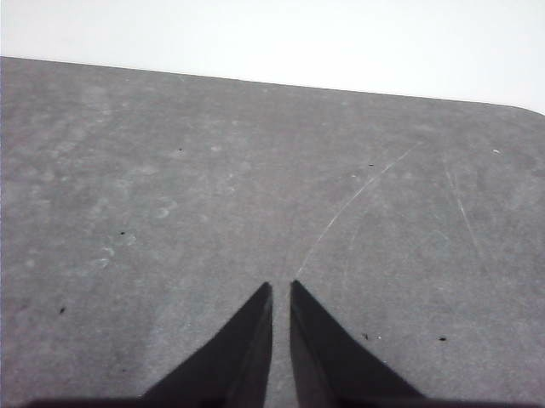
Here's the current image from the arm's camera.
**Question:** Is point <387, 349> in excess of 30 centimetres from the lens? (Y/N)
**Answer:** N.

**Question:** From this vantage point, how far off is point <186, 158>? A rough figure will do. Write numbers in words.
**Answer:** Forty-three centimetres.

**Question:** How much distance separates the camera from point <75, 349>? A rough figure will do. Write numbers in words.
**Answer:** Twenty-two centimetres.

**Question:** I wonder if point <149, 258> is further away from the camera than point <273, 350>. (Y/N)
**Answer:** Y.

**Question:** how far between point <12, 342> and point <186, 158>
A rough figure will do. Write numbers in words.
**Answer:** Twenty-five centimetres.

**Question:** closer one? point <37, 288> / point <12, 342>
**Answer:** Point <12, 342>.

